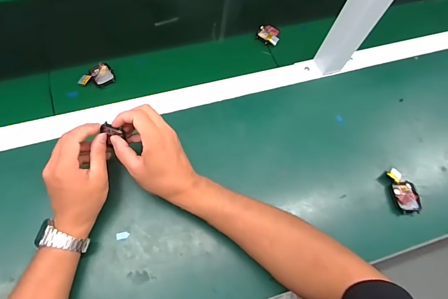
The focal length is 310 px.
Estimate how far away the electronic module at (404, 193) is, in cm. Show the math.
Endpoints: (394, 168), (406, 214)
Real size ≈ 7.3 cm
Size in the image = sqrt((406 - 394)^2 + (214 - 168)^2) = 48 px
Distance from the camera = focal length * real size / size in the image = 310 * 7.3 / 48 = 47.1 cm
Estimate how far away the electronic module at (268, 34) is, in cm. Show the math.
Endpoints: (258, 29), (279, 39)
Real size ≈ 4.6 cm
Size in the image = sqrt((279 - 258)^2 + (39 - 29)^2) = 23 px
Distance from the camera = focal length * real size / size in the image = 310 * 4.6 / 23 = 62.0 cm
